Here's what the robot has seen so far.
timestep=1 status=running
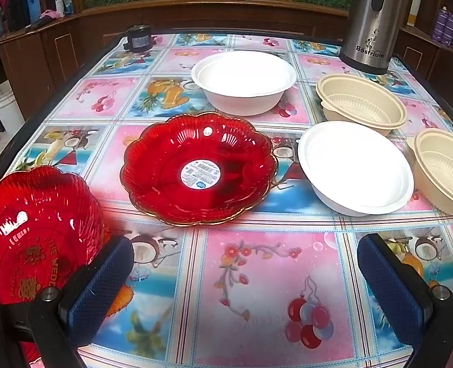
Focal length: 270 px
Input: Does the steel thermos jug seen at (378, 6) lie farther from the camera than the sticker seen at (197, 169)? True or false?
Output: True.
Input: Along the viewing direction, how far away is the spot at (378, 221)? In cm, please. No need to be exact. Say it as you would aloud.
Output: Twenty-five centimetres.
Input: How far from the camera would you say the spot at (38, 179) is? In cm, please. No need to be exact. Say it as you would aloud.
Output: Twenty-three centimetres.
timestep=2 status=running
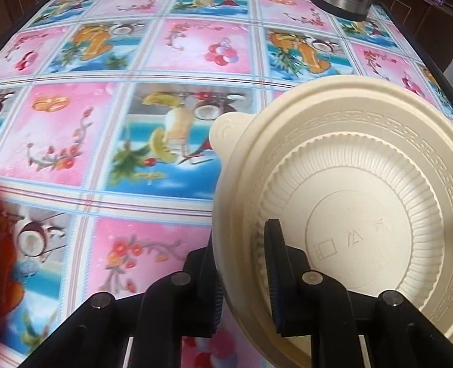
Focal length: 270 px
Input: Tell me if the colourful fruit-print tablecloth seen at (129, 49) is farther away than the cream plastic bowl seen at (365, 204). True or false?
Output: True.
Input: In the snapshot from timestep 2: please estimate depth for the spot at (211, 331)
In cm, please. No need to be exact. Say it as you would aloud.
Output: Seven centimetres.
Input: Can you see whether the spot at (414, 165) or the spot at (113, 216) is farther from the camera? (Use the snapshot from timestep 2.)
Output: The spot at (113, 216).
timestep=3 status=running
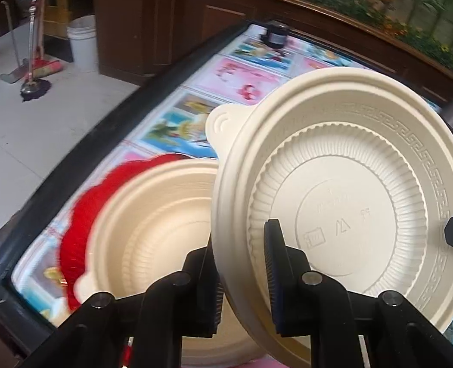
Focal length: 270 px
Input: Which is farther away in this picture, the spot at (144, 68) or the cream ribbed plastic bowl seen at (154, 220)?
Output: The spot at (144, 68).
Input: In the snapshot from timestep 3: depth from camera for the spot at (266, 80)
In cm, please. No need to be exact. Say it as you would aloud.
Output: Forty-six centimetres.
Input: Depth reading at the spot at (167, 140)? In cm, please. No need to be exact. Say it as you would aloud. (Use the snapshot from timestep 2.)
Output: Twenty-three centimetres.
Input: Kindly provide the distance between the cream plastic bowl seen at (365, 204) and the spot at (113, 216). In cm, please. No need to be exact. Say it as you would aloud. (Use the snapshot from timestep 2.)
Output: Seventeen centimetres.
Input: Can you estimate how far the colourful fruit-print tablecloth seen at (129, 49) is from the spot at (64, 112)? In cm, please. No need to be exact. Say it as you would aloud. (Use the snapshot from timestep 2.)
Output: Twelve centimetres.
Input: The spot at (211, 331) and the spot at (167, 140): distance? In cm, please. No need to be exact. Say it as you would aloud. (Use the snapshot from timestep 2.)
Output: Eighteen centimetres.
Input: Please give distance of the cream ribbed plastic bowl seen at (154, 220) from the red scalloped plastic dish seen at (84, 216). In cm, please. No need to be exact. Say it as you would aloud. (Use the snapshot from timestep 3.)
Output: Seven centimetres.
